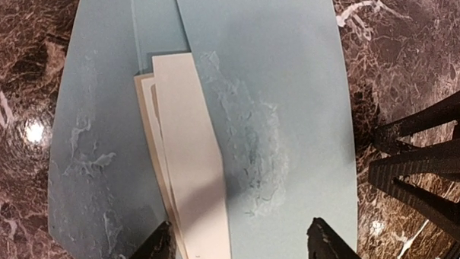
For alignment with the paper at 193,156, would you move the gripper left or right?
It's left for the paper at 193,156.
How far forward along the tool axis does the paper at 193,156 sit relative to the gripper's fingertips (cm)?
2.9 centimeters along the approach axis.
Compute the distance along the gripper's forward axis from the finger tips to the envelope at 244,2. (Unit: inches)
2.7 inches more.
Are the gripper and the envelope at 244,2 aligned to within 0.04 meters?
No.
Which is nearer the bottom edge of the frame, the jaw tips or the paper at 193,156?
The jaw tips are closer to the bottom edge than the paper at 193,156.
